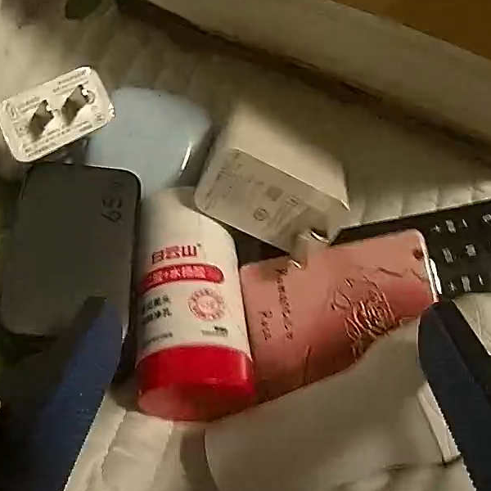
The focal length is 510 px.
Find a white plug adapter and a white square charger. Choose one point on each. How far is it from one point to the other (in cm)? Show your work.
White plug adapter: at (56, 119), depth ≈ 15.4 cm
White square charger: at (272, 181), depth ≈ 16.4 cm
Difference across the image ≈ 7.3 cm
Depth difference = 16.4 - 15.4 = 1.0 cm
Straight-line distance = sqrt(difference across the image^2 + depth difference^2) = sqrt(7.3^2 + 1.0^2) = 7.4 cm
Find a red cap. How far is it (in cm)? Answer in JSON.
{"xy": [197, 384], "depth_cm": 13.2}
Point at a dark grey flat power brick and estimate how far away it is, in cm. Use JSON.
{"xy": [72, 254], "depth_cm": 14.4}
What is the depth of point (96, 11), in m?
0.23
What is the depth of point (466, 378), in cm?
8.1
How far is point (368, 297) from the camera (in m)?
0.16
